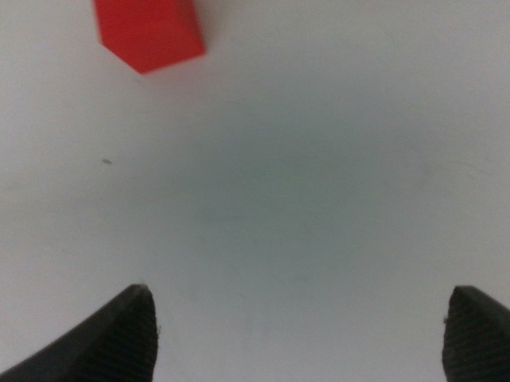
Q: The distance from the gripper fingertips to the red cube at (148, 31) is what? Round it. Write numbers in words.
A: Nine inches
